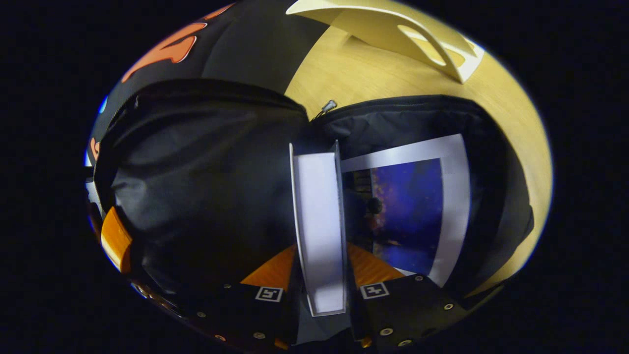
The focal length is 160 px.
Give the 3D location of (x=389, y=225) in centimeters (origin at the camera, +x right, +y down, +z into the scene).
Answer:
(7.8, 5.3, 14.7)

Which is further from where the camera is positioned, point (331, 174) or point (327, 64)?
point (327, 64)

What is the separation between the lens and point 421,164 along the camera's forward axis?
0.117m

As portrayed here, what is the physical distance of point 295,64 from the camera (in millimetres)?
390

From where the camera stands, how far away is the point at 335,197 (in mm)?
116

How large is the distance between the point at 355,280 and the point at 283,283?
0.043m

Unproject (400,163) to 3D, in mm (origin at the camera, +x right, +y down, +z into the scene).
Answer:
(82, -20, 135)

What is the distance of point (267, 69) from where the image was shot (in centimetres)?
36.5

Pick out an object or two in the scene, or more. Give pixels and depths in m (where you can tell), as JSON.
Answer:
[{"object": "blue-covered book", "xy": [418, 206], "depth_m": 0.121}, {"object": "open black fabric schoolbag", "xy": [196, 162]}, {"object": "white-edged book", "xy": [318, 221], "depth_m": 0.112}]

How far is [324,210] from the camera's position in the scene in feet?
0.374

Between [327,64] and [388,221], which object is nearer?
[388,221]

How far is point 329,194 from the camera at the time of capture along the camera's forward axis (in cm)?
11.6

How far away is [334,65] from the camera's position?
0.846 ft

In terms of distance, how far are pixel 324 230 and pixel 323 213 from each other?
0.015 meters

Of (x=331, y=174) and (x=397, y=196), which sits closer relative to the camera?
(x=331, y=174)

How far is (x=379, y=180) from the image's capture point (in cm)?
15.9

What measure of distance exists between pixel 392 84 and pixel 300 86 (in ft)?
1.029

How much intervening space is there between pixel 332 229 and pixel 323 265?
34 millimetres
